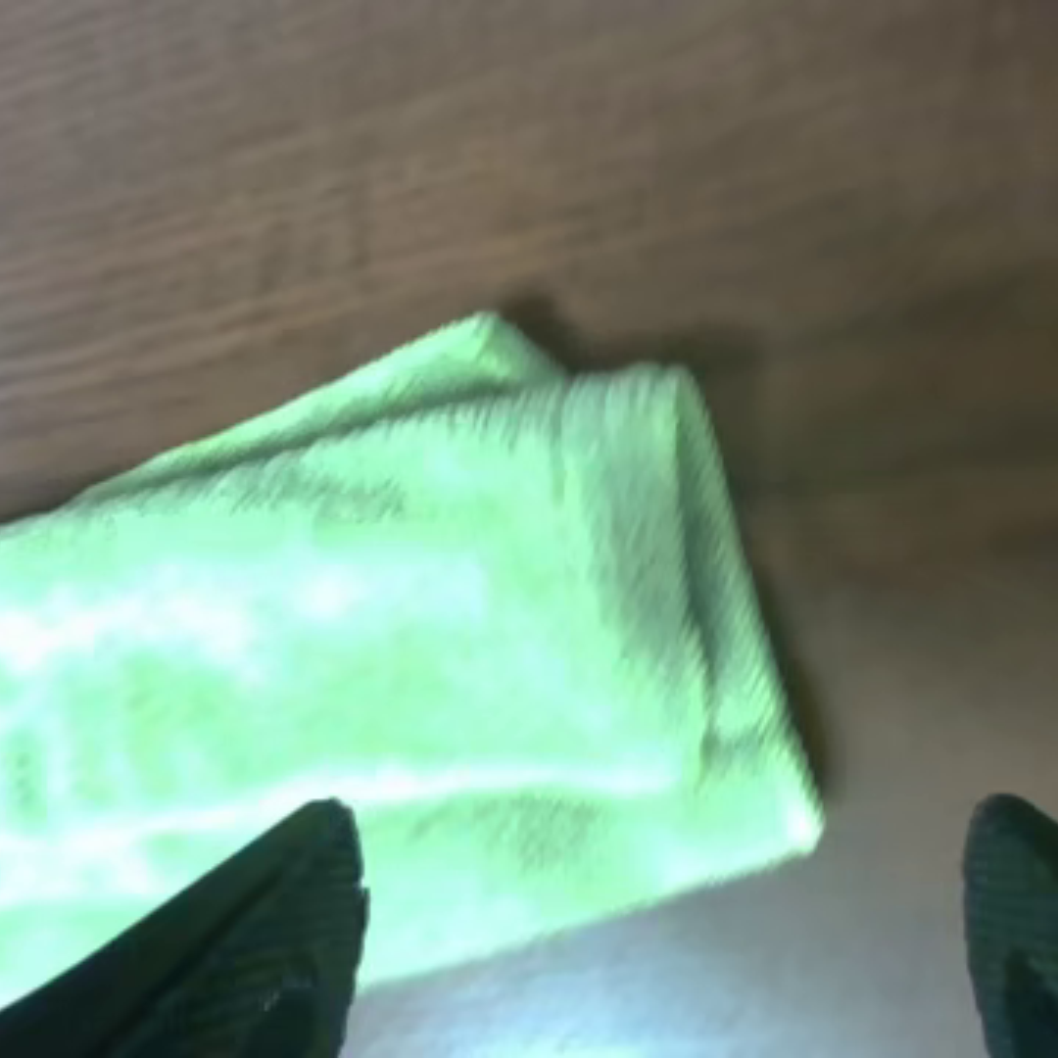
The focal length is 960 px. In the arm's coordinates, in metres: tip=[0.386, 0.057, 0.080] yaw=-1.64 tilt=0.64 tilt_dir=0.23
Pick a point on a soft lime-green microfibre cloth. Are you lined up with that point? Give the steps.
Soft lime-green microfibre cloth: at (395, 606)
Where the gripper would land, going straight down: (744, 795)
Error right in the picture ≈ -0.061 m
Error up in the picture ≈ 0.033 m
Picture right, in the arm's axes = (cos(yaw), sin(yaw)) = (cos(-1.64), sin(-1.64)) = (-0.069, -0.998)
Picture up, in the arm's axes = (-sin(yaw), cos(yaw)) = (0.998, -0.069)
Move = error right × picture right + error up × picture up = -0.061 × (-0.069, -0.998) + 0.033 × (0.998, -0.069) = (0.037, 0.059) m
Target = tip + move = (0.386, 0.057) + (0.037, 0.059) = (0.423, 0.116) m
Distance to move = √(0.037² + 0.059²) = 0.070 m
Lined up (within 0.02 m)? 0.070 ≥ 0.02, so no
